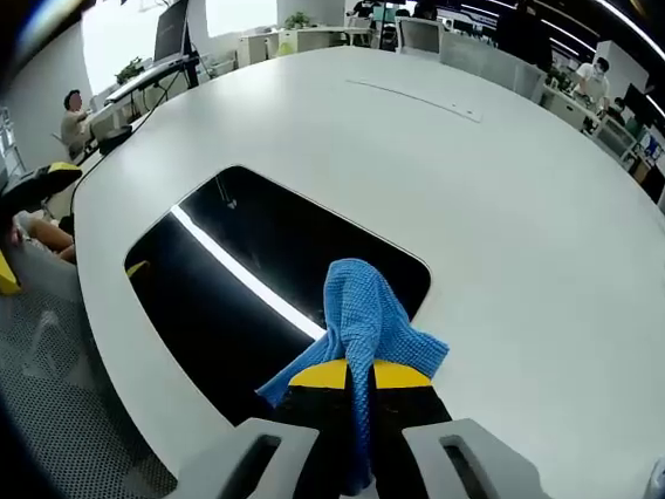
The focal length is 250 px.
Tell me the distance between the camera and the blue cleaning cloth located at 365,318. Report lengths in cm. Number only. 11.4
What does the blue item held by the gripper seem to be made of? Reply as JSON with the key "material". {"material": "fabric"}
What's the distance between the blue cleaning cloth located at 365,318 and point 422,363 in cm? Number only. 3.8
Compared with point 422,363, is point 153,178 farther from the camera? Yep.
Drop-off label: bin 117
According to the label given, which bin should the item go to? The item should go to bin 117.
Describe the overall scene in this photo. A gripper with yellow and black fingers is working over a table in a bright office. Other desks, a monitor, some plants and a few people can be seen in the background.
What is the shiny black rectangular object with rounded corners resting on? The shiny black object is resting on a white table.
